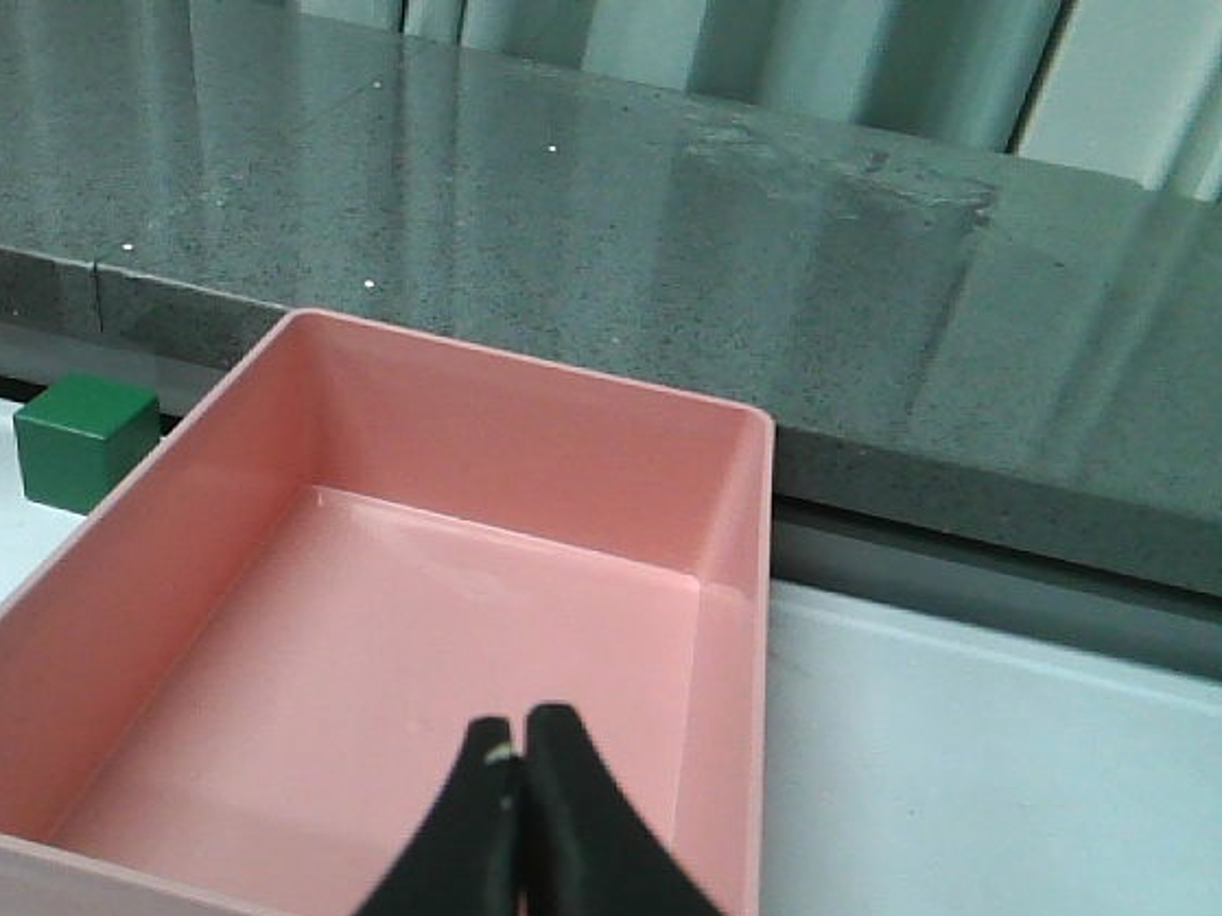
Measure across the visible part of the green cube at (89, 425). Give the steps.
True span ≈ 7.4 cm
Endpoints: (24, 491), (131, 384)
Apparent span = √((131 − 24)² + (491 − 384)²) = 151 px
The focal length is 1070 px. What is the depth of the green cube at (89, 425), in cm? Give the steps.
Distance = focal length × true span ÷ apparent span = 1070 × 7.4 ÷ 151 = 52.4 cm
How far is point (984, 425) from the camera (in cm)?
53.7
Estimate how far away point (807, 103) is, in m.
1.009
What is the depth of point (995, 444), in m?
0.521
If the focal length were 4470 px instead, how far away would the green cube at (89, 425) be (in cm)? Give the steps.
Distance = focal length × true span ÷ apparent span = 4470 × 7.4 ÷ 151 = 219.1 cm
